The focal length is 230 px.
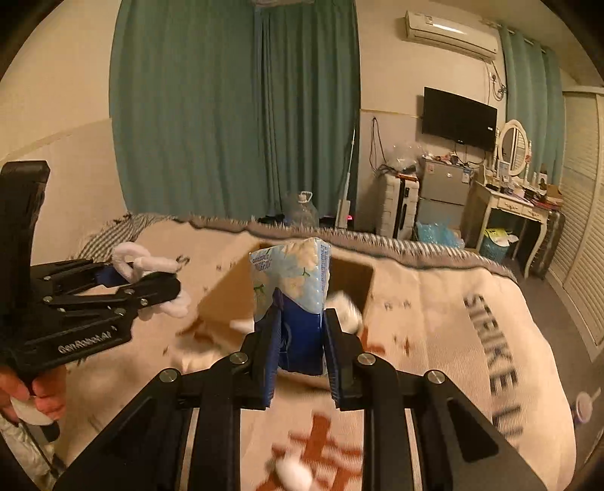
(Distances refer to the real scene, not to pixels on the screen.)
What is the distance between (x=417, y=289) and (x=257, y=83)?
7.083ft

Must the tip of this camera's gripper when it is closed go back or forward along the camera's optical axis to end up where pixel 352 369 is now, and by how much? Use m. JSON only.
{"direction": "back", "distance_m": 0.057}

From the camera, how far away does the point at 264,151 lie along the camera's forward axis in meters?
2.074

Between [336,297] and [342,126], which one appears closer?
[336,297]

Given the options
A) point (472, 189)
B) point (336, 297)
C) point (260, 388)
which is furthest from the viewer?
point (472, 189)

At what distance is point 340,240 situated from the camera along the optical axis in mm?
619

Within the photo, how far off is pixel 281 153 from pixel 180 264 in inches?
72.58

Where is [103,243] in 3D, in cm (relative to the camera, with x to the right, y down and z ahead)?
(-72.2, -3.4, 62.0)

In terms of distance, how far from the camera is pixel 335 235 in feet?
2.087

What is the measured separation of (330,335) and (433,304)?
1.322 feet

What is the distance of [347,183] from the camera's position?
6.573 ft

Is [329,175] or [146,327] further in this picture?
[329,175]

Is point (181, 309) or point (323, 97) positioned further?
point (323, 97)

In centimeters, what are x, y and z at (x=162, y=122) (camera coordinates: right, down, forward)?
(-74.9, -70.1, 93.9)

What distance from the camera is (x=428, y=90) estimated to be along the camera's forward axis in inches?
52.85

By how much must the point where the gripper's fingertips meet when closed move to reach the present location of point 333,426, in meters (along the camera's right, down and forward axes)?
(0.041, 0.192, 0.114)

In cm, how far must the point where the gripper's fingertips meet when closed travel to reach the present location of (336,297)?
15.3

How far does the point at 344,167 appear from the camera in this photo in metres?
2.013

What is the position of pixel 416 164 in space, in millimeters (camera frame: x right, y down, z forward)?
(859, -662, 1498)

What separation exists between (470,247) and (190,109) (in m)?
2.325

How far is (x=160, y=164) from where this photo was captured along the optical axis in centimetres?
102.1

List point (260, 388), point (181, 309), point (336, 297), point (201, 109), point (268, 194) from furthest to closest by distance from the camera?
point (268, 194), point (201, 109), point (336, 297), point (181, 309), point (260, 388)

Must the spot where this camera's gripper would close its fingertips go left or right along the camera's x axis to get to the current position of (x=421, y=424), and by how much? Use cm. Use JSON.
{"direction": "right", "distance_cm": 3.5}

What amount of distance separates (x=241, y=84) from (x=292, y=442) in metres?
2.115

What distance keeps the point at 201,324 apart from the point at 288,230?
370 mm

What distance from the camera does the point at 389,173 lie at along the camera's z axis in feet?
5.333

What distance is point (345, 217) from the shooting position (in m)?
2.088
